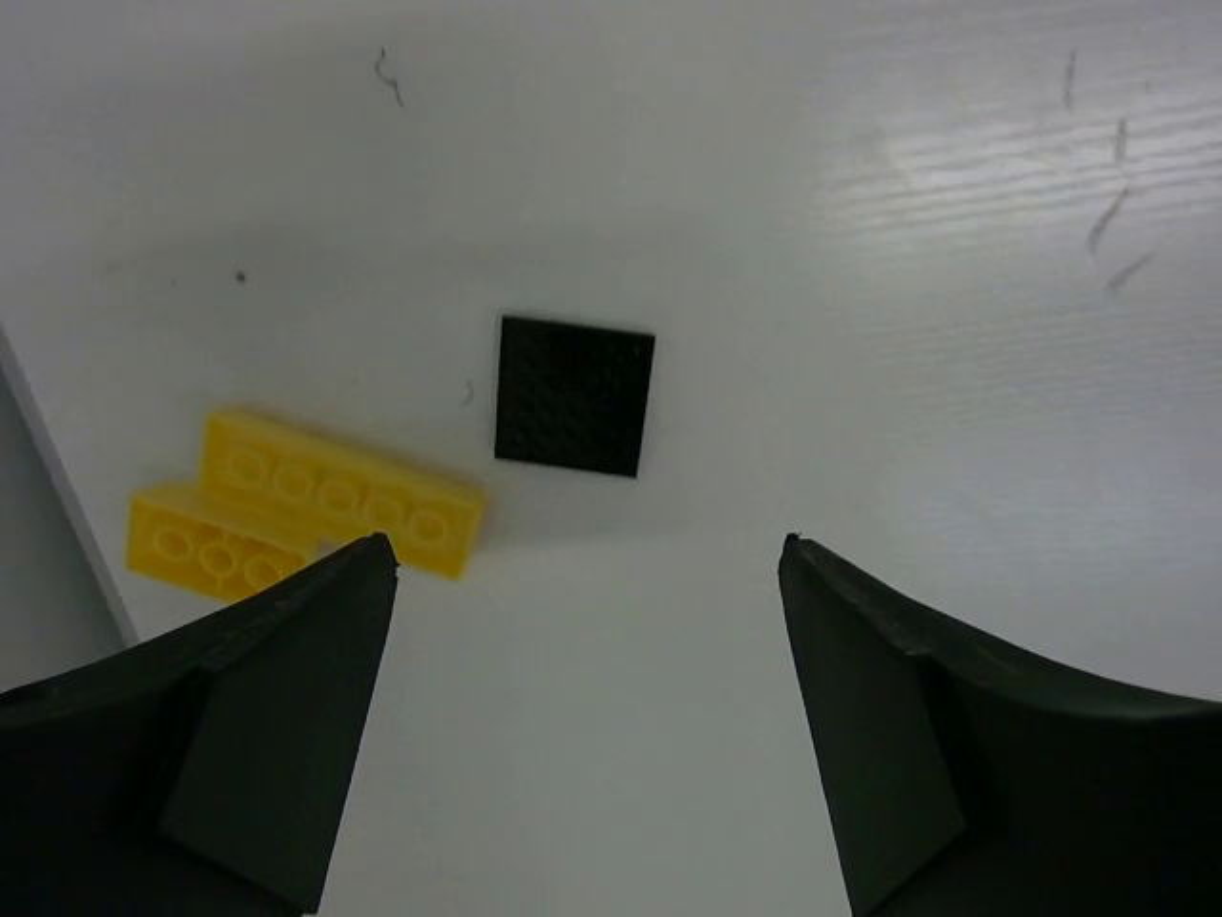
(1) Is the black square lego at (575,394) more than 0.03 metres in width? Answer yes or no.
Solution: Yes
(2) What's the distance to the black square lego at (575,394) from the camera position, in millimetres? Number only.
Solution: 240
